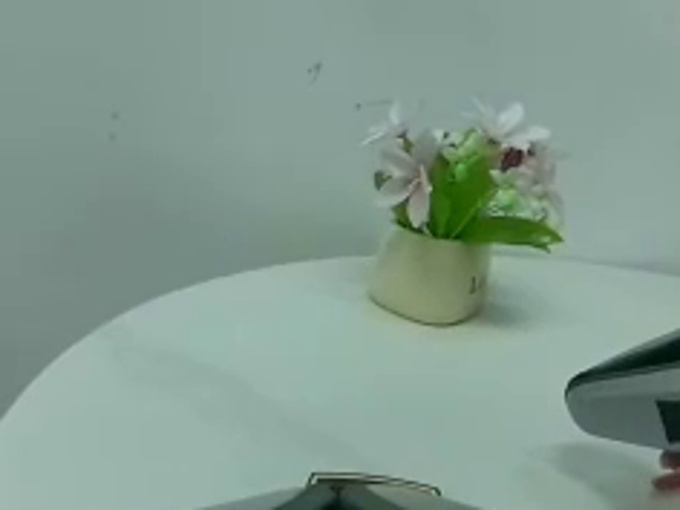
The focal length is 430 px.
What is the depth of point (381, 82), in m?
0.491
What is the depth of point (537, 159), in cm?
33.2
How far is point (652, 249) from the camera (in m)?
0.599
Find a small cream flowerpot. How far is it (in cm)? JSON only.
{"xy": [422, 278], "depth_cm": 36.7}
